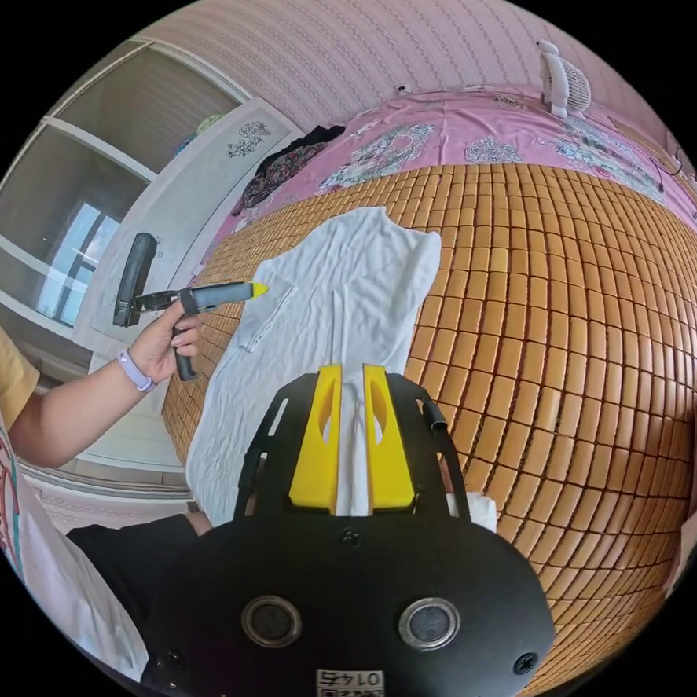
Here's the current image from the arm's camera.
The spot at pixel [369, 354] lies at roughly 279 millimeters from the camera.
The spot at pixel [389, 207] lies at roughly 363 millimeters from the camera.
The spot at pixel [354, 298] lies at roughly 327 millimeters from the camera.
